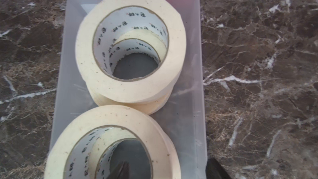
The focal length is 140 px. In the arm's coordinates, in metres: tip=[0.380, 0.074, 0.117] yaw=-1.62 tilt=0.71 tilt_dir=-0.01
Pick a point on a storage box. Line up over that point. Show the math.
Storage box: pixel (192, 87)
Where the gripper would land: (166, 161)
Gap right in the picture ≈ 0.038 m
Gap up in the picture ≈ 0.082 m
Picture right, in the arm's axes = (cos(yaw), sin(yaw)) = (cos(-1.62), sin(-1.62)) = (-0.049, -0.999)
Picture up, in the arm's axes = (-sin(yaw), cos(yaw)) = (0.999, -0.049)
Move = gap right * picture right + gap up * picture up = 0.038 * (-0.049, -0.999) + 0.082 * (0.999, -0.049) = (0.080, -0.042) m
Goal = tip + move = (0.380, 0.074) + (0.080, -0.042) = (0.460, 0.032) m
Length of the move = sqrt(0.080^2 + (-0.042)^2) = 0.090 m
Lined up before moving (within 0.02 m)? 0.090 >= 0.02, so no
